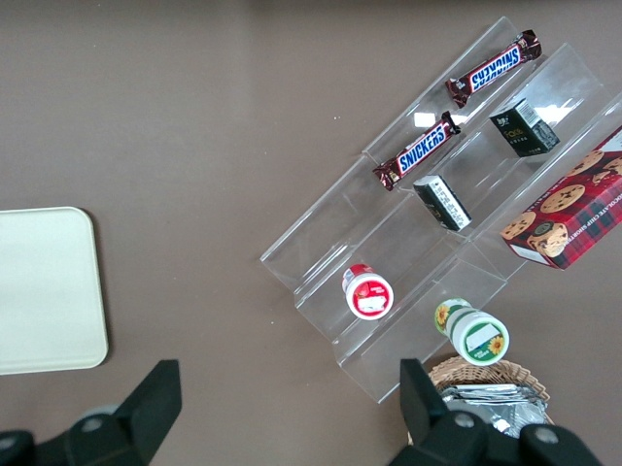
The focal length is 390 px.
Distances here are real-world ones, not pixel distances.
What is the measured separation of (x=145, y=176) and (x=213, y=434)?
0.44 m

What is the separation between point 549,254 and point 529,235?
0.114 ft

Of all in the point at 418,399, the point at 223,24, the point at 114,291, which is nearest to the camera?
the point at 418,399

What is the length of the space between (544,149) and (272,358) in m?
0.49

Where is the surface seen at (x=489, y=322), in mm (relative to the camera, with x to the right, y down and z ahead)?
(172, 93, 387)

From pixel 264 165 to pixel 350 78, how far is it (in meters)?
0.19

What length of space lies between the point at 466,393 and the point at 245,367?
1.141ft

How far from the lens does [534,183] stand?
1.479ft

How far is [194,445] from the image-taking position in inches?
25.56

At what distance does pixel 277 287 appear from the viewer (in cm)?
62.2

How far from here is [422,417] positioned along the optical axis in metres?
0.11

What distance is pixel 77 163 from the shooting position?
585 mm

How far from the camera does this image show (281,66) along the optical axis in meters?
0.58

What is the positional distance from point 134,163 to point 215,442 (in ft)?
1.55

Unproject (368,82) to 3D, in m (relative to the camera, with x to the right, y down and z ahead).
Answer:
(0.079, -0.226, 0.589)

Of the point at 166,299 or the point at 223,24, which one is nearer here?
the point at 223,24

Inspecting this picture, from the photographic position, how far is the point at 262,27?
0.57 m

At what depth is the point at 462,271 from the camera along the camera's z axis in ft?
1.65

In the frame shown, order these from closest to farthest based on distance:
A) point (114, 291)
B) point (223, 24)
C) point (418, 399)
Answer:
point (418, 399)
point (223, 24)
point (114, 291)

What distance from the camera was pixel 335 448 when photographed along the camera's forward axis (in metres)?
0.66

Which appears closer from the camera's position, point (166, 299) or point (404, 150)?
point (404, 150)

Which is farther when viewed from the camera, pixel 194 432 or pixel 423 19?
pixel 194 432

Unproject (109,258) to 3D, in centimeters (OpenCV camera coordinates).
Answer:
(-32.4, 4.5, 60.4)
